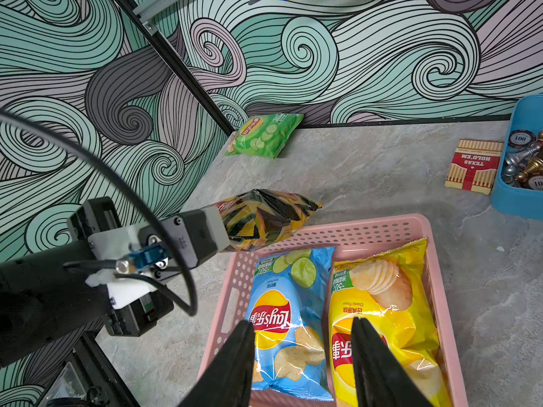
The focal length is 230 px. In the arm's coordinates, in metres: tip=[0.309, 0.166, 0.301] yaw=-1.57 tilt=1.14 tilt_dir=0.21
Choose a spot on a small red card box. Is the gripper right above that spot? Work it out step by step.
Small red card box: pixel (474, 165)
Where the gripper would land: (388, 365)
Error right in the image ≈ 0.199 m
Error up in the image ≈ 0.264 m
Image right, in the arm's axes = (cos(yaw), sin(yaw)) = (cos(-1.57), sin(-1.57)) = (0.001, -1.000)
Image up, in the arm's axes = (-sin(yaw), cos(yaw)) = (1.000, 0.001)
Move = error right * image right + error up * image up = 0.199 * (0.001, -1.000) + 0.264 * (1.000, 0.001) = (0.264, -0.199) m
New position = tip + move = (0.309, 0.166) + (0.264, -0.199) = (0.573, -0.033) m
Length of the move = sqrt(0.264^2 + (-0.199)^2) = 0.331 m
Lined up (within 0.02 m)? 0.331 >= 0.02, so no
